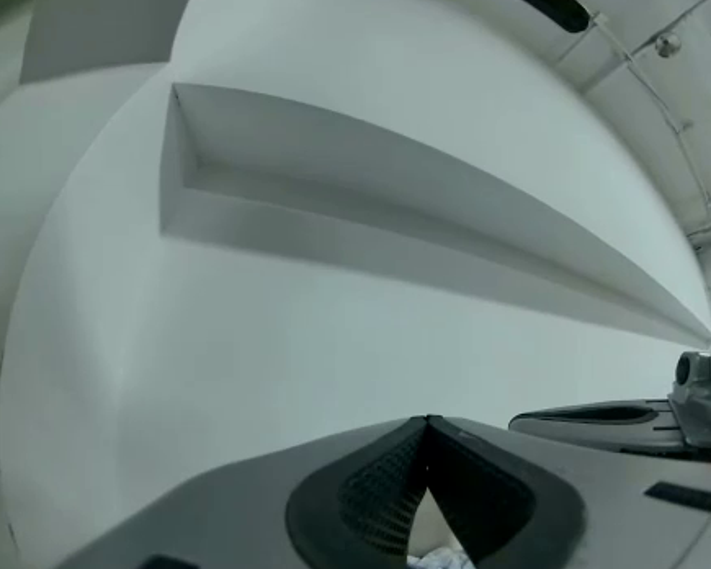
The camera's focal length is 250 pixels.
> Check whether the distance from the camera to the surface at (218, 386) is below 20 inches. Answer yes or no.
yes
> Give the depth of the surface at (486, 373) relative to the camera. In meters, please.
Maybe 0.383 meters.
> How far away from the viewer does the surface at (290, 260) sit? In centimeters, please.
Roughly 38.3 centimeters.
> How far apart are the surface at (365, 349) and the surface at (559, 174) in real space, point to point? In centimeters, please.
About 56.2 centimeters apart.
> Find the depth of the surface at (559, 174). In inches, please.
The depth is 16.0 inches.
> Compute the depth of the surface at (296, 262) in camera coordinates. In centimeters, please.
About 38.4 centimeters from the camera.
